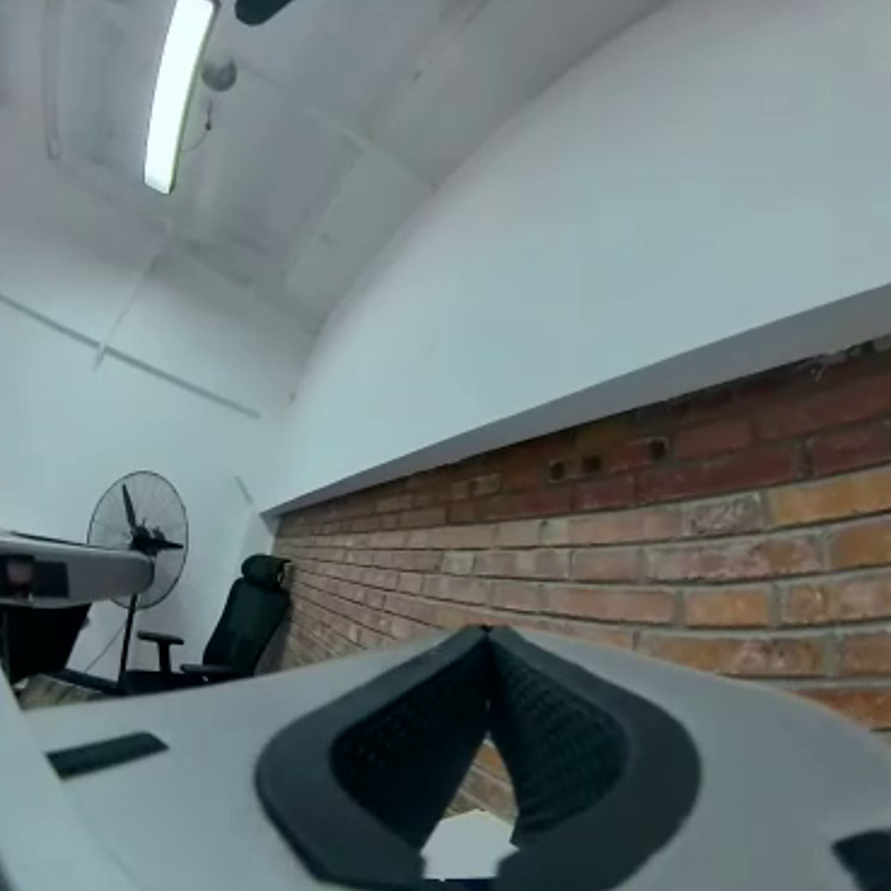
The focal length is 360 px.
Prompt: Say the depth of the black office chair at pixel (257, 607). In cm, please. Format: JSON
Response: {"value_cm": 152}

